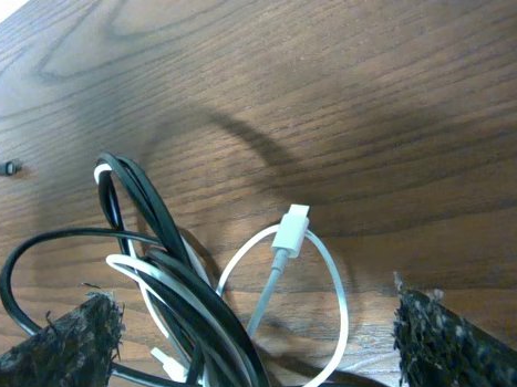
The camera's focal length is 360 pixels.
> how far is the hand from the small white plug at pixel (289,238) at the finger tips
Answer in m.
Looks like 0.066 m.
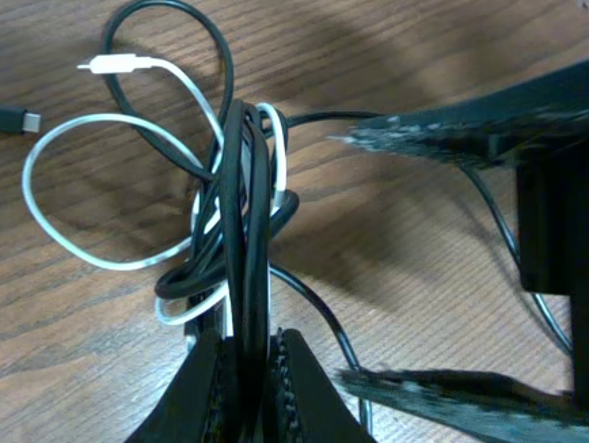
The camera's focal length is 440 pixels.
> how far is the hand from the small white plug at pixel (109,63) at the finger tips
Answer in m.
Looks like 0.176 m.
